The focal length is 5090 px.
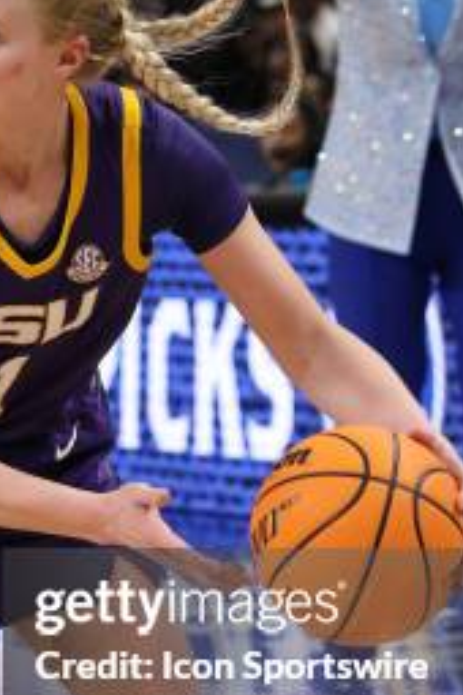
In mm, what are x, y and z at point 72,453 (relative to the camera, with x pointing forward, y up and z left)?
(6973, -146, 219)

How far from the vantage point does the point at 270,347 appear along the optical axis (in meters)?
6.93

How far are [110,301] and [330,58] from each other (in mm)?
14577

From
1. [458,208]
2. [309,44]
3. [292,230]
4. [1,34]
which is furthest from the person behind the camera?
[309,44]

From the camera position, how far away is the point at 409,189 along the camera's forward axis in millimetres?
10613

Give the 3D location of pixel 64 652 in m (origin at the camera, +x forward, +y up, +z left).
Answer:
(6.81, -0.41, 0.22)

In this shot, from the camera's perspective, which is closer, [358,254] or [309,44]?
[358,254]

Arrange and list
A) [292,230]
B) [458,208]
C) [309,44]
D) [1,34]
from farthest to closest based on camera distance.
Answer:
[309,44] > [292,230] > [458,208] > [1,34]

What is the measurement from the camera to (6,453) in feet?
22.5

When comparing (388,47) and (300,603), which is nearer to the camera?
(300,603)

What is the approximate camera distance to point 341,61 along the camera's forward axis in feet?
36.1

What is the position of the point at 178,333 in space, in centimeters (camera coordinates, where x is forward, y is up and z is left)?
(1626, 4, 17)

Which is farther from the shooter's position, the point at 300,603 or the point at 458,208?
the point at 458,208

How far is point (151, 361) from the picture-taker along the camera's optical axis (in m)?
16.5

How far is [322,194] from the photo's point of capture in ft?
35.8

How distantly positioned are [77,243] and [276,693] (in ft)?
16.7

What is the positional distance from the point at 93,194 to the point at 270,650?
6293 millimetres

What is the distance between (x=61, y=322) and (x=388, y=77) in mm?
4265

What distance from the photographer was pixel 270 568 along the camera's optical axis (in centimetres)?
654

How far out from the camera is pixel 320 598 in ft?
21.3

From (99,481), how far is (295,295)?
0.41m

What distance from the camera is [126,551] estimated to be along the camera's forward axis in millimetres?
6858

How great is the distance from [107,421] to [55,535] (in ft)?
2.13
